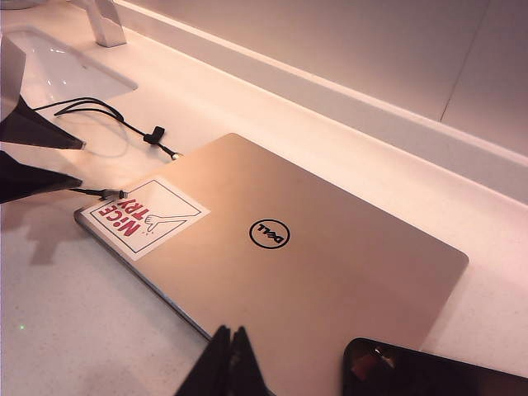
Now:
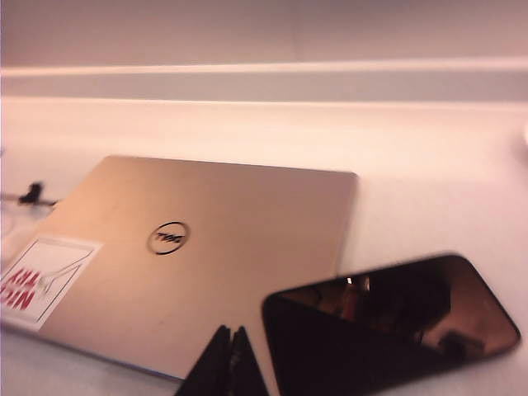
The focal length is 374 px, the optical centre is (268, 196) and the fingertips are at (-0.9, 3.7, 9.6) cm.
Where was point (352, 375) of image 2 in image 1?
out of view
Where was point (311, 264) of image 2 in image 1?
[401, 327]
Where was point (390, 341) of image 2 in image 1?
out of view
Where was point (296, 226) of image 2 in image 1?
[395, 282]
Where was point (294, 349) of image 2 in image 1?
out of view
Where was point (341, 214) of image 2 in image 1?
[444, 291]
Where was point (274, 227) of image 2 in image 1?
[373, 272]
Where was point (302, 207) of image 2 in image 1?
[406, 266]
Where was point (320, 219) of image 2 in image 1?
[421, 286]
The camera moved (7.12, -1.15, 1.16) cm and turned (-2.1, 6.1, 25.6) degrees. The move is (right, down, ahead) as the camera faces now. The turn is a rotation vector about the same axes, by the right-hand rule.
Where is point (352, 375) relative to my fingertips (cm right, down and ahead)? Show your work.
Same point in image 1: out of view, so can't triangulate
Estimated depth ≈ 24.6 cm
Right of the camera = (x − centre x) × depth / focal length = (352 − 268) × 24.6 / 374 = 5.5 cm
Down from the camera = (y − centre y) × depth / focal length = (375 − 196) × 24.6 / 374 = 11.8 cm
Offset = (right, down, depth) − fingertips = (5.5, 11.8, 24.6) − (-0.9, 3.7, 9.6) = (6.4, 8.1, 15.0) cm
Would closing now pinch that exact spot? no
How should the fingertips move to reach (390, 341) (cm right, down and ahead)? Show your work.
Same point in image 1: out of view, so can't triangulate
Estimated depth ≈ 26.0 cm
Right of the camera = (x − centre x) × depth / focal length = (390 − 268) × 26.0 / 374 = 8.5 cm
Down from the camera = (y − centre y) × depth / focal length = (341 − 196) × 26.0 / 374 = 10.1 cm
Offset = (right, down, depth) − fingertips = (8.5, 10.1, 26.0) − (-0.9, 3.7, 9.6) = (9.4, 6.4, 16.4) cm
Would closing now pinch that exact spot? no
